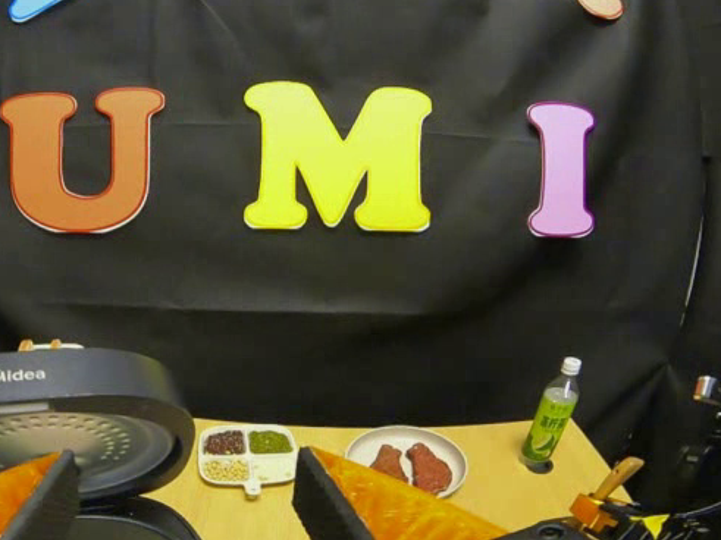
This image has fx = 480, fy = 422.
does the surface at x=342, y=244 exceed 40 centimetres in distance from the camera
yep
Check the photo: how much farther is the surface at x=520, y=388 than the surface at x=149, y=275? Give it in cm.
16.7 centimetres
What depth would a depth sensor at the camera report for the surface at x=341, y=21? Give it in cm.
71.3 centimetres
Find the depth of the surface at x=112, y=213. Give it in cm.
70.7 centimetres
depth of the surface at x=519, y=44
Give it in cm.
78.9 centimetres
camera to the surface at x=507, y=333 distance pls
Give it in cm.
89.5 centimetres
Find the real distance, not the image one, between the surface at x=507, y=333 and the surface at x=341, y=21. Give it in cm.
71.2 centimetres
